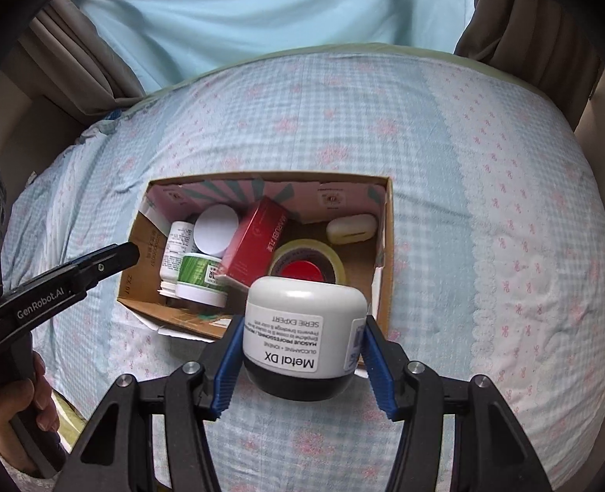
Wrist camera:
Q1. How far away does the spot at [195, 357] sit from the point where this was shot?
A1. It's about 11.2 in away.

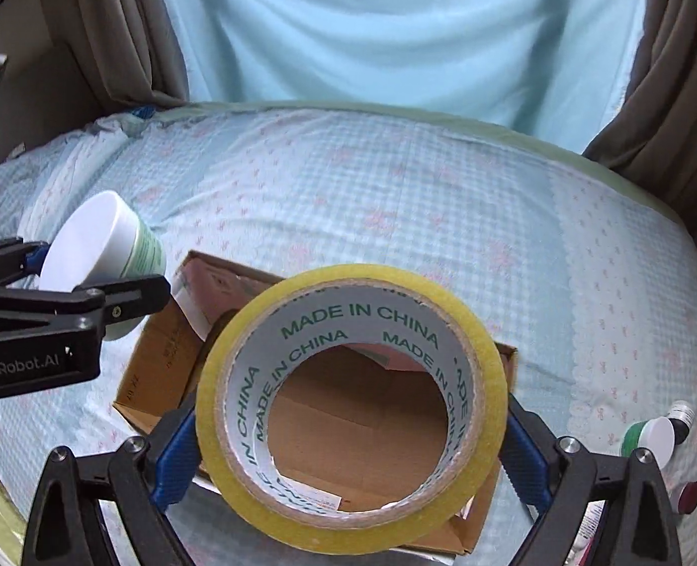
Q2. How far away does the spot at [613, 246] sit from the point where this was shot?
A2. It's about 14.4 in away.

